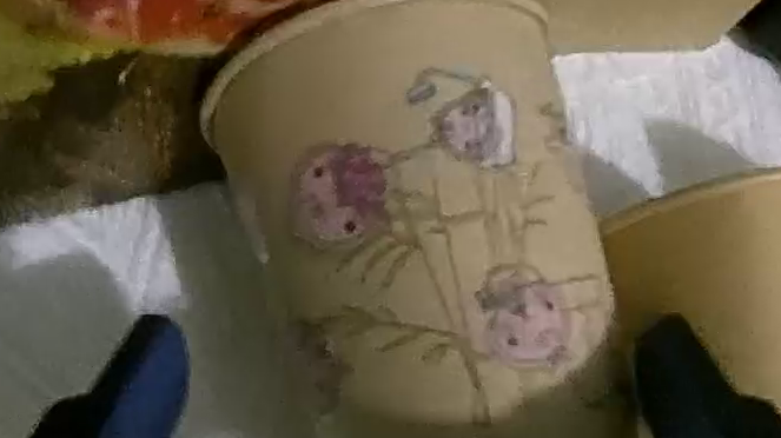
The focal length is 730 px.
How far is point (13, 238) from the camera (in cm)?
14.3
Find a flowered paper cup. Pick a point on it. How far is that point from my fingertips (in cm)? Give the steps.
Where the fingertips would meet: pixel (405, 322), depth ≈ 13.1 cm
Flowered paper cup: pixel (386, 135), depth ≈ 11.1 cm
Forward = object depth - fingertip depth = 11.1 - 13.1 = -2.0 cm
Right of the fingertips ≈ -0.3 cm
Down from the fingertips ≈ -3.4 cm
Distance = sqrt(forward^2 + right^2 + down^2) = sqrt((-2.0)^2 + (-0.3)^2 + (-3.4)^2) = 4.0 cm
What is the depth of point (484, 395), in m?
0.102
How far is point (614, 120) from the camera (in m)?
0.218
